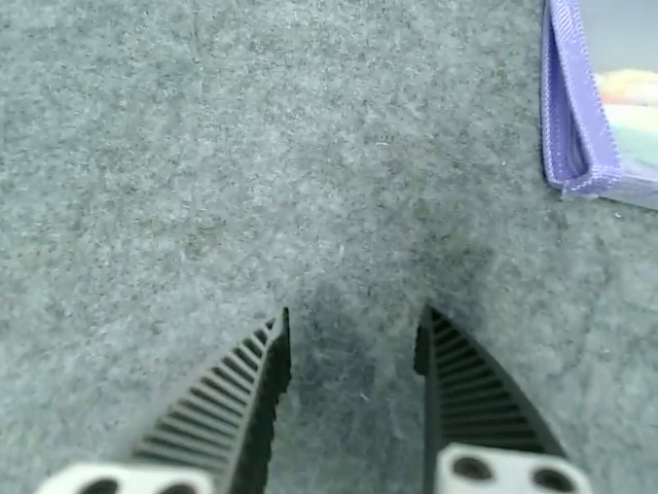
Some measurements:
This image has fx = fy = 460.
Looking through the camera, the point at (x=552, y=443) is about 8 cm away.
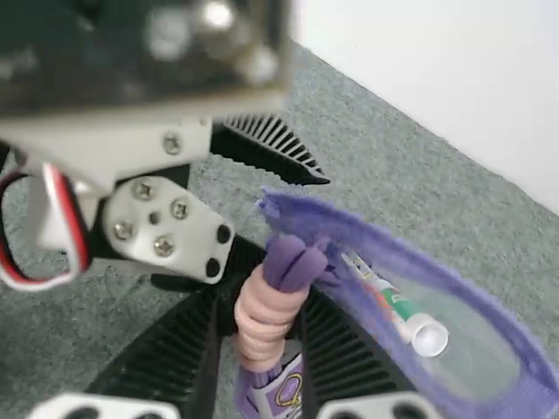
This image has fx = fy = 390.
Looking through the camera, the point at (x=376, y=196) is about 42 cm away.
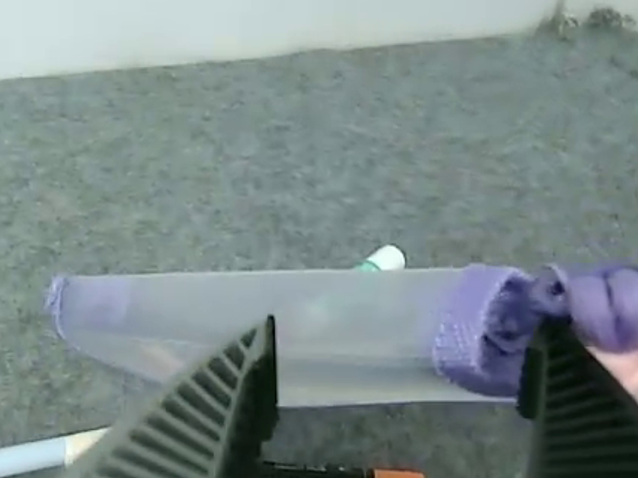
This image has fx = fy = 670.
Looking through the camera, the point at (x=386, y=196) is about 48 cm away.
